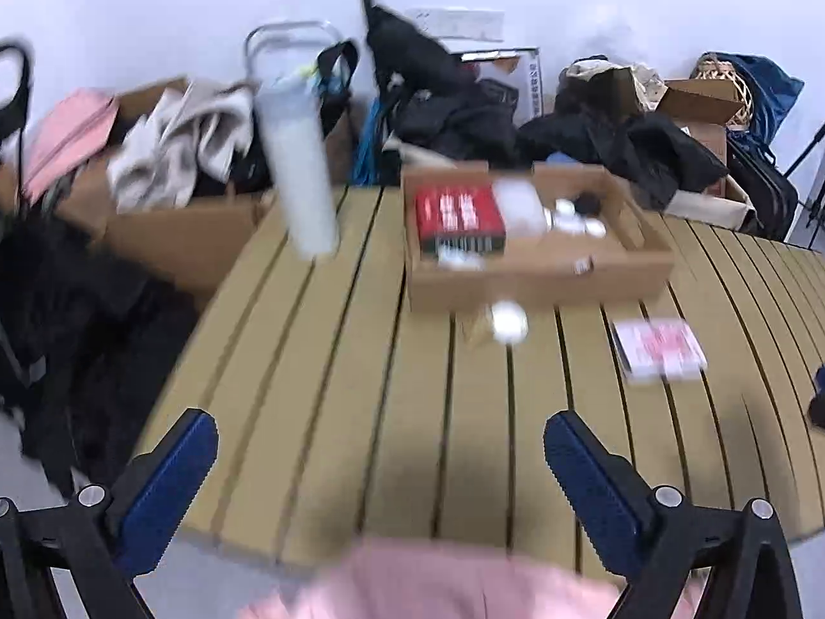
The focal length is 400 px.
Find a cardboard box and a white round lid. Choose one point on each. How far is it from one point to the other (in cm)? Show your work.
Cardboard box: pixel (534, 275), depth ≈ 36.4 cm
White round lid: pixel (508, 322), depth ≈ 37.6 cm
Offset across the image ≈ 5.3 cm
Depth offset = 37.6 - 36.4 = 1.2 cm
Distance = sqrt(offset across the image^2 + depth offset^2) = sqrt(5.3^2 + 1.2^2) = 5.4 cm
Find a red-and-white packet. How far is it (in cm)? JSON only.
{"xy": [659, 346], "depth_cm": 32.9}
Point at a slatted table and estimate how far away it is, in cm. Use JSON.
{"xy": [355, 405], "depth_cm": 34.9}
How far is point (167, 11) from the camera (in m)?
0.84
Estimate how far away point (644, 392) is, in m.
0.32
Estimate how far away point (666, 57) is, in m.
0.69
